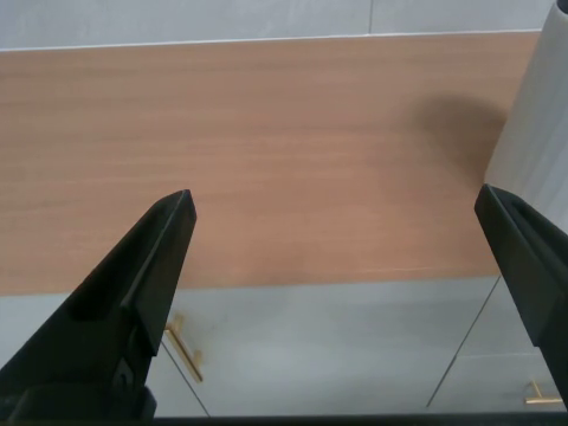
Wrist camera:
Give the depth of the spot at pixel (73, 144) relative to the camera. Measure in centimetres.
51.1cm
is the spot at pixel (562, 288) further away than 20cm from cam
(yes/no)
no
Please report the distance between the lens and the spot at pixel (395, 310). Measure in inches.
16.3in
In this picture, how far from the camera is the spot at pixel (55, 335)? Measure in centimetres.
7.6cm
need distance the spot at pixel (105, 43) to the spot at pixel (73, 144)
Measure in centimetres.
39.1cm
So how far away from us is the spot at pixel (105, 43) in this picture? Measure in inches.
31.2in
